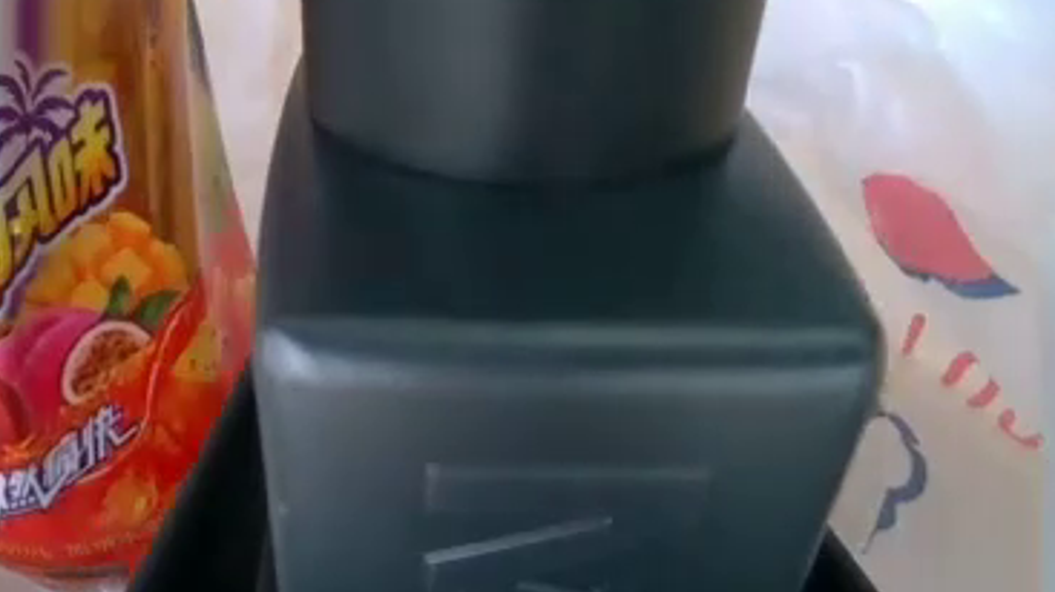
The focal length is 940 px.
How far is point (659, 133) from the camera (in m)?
0.059
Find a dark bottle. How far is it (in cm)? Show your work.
Pixel: (567, 366)
Opposite edges: (260, 323), (875, 323)
Size in the image = 875 - 260 = 615 px
True size ≈ 3.4 cm
Distance from the camera = focal length * true size / size in the image = 940 * 3.4 / 615 = 5.2 cm
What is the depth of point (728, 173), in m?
0.063
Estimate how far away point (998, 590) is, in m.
0.153
